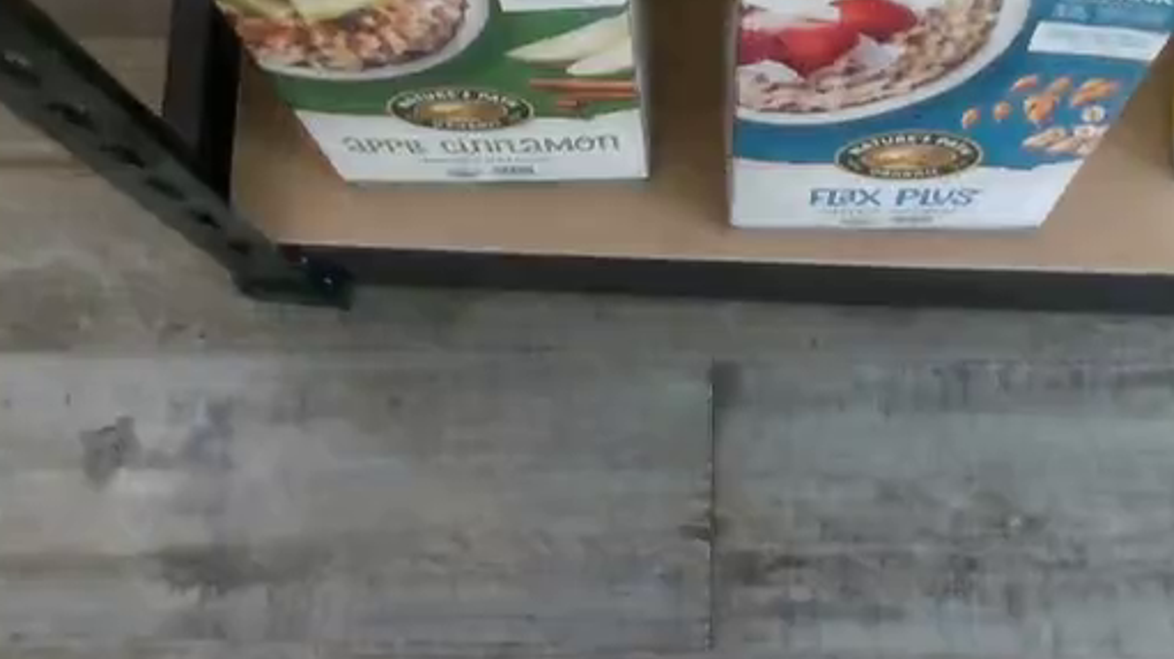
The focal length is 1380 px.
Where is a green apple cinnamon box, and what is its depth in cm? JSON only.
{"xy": [451, 37], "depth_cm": 43.2}
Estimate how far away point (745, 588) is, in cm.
62.6
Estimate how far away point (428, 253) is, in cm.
57.5
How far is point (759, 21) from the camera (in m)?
0.393
